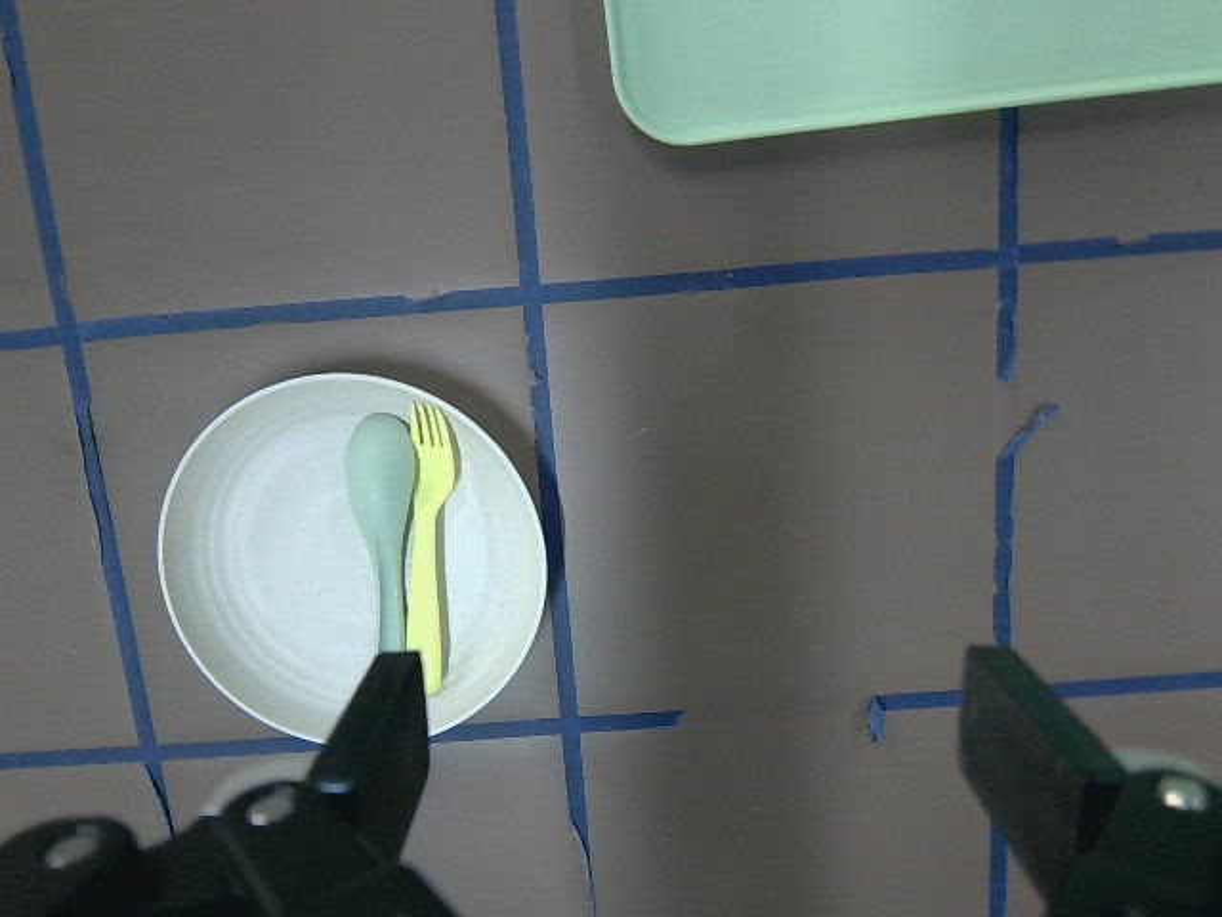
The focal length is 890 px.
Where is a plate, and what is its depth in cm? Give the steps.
Location: (270, 591)
Edges: (158, 568), (543, 542)
Size in the image = √((543 - 158)² + (568 - 542)²) = 386 px
Real size ≈ 19.9 cm
Depth = focal length × real size / size in the image = 890 × 19.9 / 386 = 45.9 cm
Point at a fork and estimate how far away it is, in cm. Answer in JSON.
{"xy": [430, 430], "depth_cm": 45.7}
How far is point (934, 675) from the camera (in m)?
0.492
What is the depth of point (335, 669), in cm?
49.4
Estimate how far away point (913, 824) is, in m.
0.510
